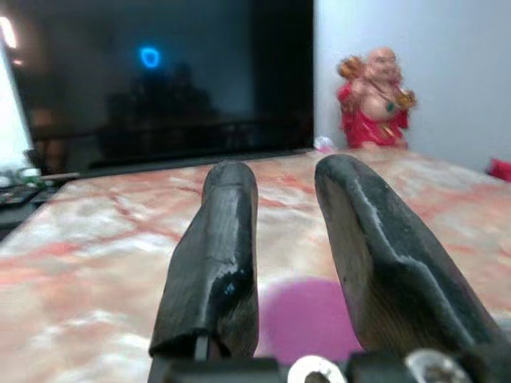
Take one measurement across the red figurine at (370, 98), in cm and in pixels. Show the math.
True size ≈ 29.3 cm
Edge pixels: (338, 98), (414, 98)
Size in the image = 414 − 338 = 76 px
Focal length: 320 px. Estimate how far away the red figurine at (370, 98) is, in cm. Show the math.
Depth = focal length × true size / size in the image = 320 × 29.3 / 76 = 123.4 cm
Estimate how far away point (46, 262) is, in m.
0.410
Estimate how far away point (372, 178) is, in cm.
8.0
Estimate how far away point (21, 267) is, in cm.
40.3
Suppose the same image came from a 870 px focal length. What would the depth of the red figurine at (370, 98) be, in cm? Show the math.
Depth = focal length × true size / size in the image = 870 × 29.3 / 76 = 335.4 cm
